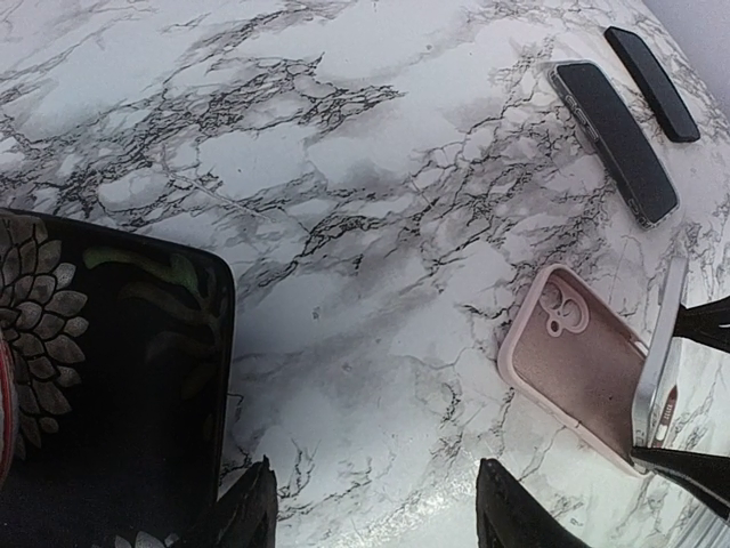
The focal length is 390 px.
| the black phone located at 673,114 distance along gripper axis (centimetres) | 27.7 |
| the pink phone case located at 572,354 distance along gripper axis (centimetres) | 10.4 |
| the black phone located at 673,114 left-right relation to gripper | right |
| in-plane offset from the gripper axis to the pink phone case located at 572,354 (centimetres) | right: 11.5, down: 3.6 |
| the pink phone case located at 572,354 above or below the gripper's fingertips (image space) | above |
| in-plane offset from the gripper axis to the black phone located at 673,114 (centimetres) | right: 31.5, up: 12.5 |
